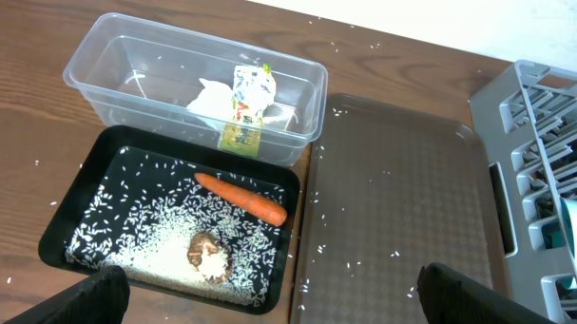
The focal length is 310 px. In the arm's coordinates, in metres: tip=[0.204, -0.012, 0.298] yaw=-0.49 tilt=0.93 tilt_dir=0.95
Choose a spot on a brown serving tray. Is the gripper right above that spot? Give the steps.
Brown serving tray: at (400, 210)
Going straight down, the gripper lands at: (227, 313)
Error right in the picture ≈ 0.245 m
Error up in the picture ≈ 0.143 m
Picture right, in the arm's axes = (cos(yaw), sin(yaw)) = (cos(-0.49), sin(-0.49)) = (0.882, -0.471)
Picture up, in the arm's axes = (-sin(yaw), cos(yaw)) = (0.471, 0.882)
Move = error right × picture right + error up × picture up = 0.245 × (0.882, -0.471) + 0.143 × (0.471, 0.882) = (0.283, 0.011) m
Target = tip + move = (0.204, -0.012) + (0.283, 0.011) = (0.487, -0.001) m
Length of the move = √(0.283² + 0.011²) = 0.283 m
Lined up (within 0.02 m)? 0.283 ≥ 0.02, so no
